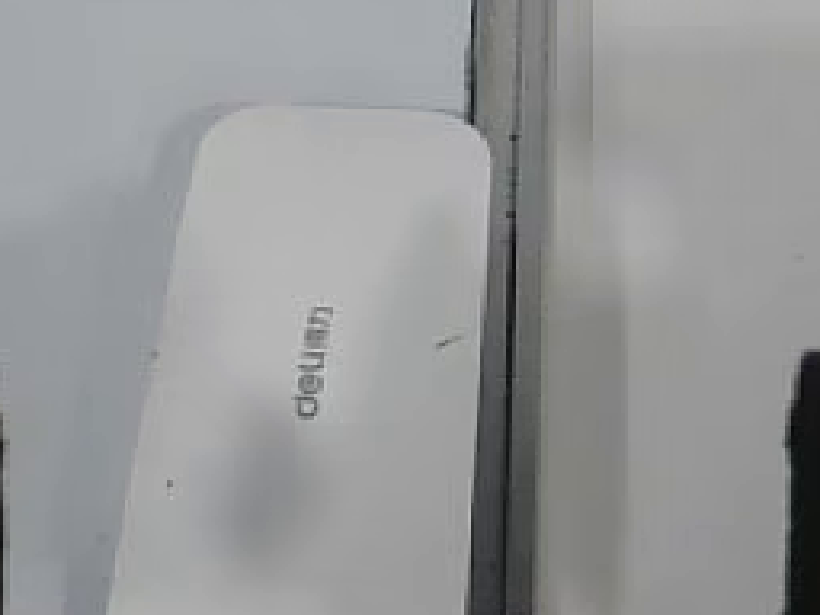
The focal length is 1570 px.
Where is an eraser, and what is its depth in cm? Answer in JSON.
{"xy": [305, 434], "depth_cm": 28.1}
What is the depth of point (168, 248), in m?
0.341
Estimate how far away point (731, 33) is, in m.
0.379
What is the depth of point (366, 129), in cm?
32.8
